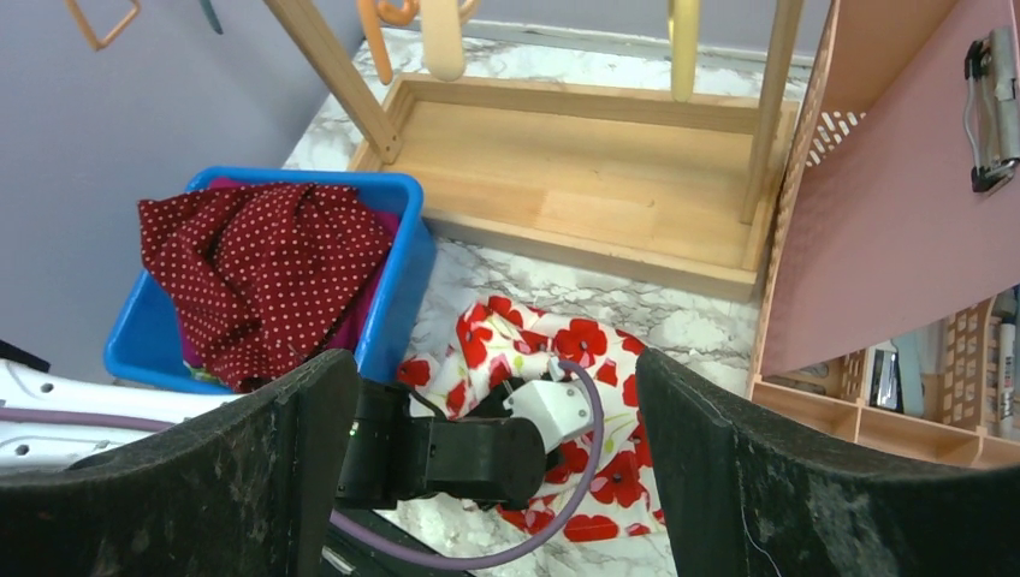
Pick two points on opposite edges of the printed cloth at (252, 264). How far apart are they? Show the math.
Physical span ~ 26.5 cm
Edge pixels: (176, 308), (361, 203)
Span in pixels = sqrt((361 - 176)**2 + (308 - 203)**2) = 213 px
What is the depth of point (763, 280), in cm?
56.4
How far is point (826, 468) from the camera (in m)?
0.061
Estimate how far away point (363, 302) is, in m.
0.598
